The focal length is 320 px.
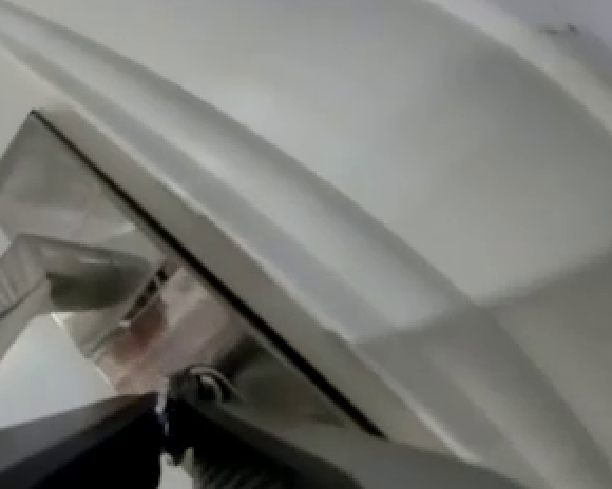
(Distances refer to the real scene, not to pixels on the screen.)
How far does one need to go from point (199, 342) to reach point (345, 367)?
5.6 centimetres

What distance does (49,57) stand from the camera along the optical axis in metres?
0.115

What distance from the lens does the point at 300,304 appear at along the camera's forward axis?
0.126m

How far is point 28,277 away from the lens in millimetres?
75

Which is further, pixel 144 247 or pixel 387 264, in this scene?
pixel 144 247

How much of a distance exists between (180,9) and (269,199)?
0.276 ft

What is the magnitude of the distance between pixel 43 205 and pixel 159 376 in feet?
0.383

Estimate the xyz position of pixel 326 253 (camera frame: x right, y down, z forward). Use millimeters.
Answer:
(6, 3, 100)

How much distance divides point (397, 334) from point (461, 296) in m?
0.021

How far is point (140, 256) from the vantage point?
0.394ft

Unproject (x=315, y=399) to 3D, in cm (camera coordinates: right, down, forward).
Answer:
(0.6, 5.6, 11.5)

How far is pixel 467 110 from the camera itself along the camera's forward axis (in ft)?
0.297

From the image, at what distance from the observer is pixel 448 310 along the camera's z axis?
0.307 ft

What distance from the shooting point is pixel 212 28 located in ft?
0.325

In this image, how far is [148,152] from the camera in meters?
0.108

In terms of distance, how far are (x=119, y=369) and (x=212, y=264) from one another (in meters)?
0.063

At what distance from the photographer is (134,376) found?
11.6 centimetres

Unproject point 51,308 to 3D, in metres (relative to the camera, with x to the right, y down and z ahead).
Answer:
(-0.088, 0.025, 0.088)

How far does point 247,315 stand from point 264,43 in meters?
0.098

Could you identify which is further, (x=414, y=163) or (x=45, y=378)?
(x=45, y=378)
